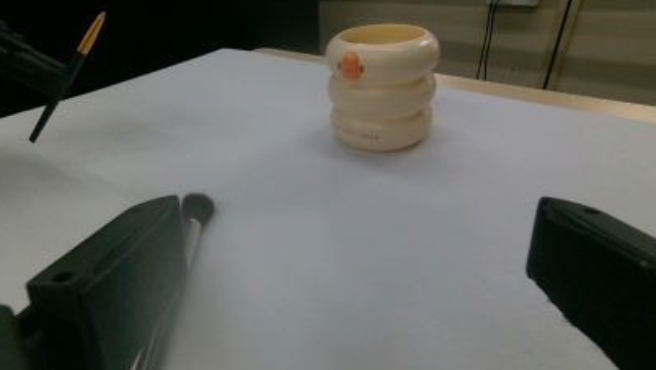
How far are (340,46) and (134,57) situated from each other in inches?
32.98

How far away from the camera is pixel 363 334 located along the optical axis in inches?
7.55

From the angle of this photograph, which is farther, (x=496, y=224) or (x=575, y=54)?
(x=575, y=54)

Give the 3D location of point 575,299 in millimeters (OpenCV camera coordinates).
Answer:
(54, 25, 78)

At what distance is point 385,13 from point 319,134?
1454 mm

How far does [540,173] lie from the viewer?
303 mm

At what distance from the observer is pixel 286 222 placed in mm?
270

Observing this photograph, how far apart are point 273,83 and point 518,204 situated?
1.243ft

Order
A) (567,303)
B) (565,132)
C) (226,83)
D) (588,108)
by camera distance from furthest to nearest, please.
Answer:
1. (226,83)
2. (588,108)
3. (565,132)
4. (567,303)

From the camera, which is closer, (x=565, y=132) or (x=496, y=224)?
(x=496, y=224)

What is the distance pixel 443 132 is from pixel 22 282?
373mm

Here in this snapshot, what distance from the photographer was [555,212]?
0.082 m

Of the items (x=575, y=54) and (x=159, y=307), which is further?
(x=575, y=54)

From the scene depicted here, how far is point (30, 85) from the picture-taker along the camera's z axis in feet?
0.958

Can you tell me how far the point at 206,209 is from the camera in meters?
0.270

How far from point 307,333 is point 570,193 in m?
0.231

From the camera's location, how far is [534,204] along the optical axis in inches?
10.62

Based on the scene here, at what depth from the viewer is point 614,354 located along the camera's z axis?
0.232 ft

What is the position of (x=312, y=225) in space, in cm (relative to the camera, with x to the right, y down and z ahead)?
(-1.2, 3.1, 26.6)

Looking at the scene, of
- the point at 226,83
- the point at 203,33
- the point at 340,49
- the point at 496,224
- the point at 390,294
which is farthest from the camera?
the point at 203,33

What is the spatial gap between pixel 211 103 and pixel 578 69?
4.620 feet

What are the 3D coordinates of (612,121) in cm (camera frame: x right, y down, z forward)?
(29.4, -6.6, 36.8)

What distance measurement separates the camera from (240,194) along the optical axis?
302mm
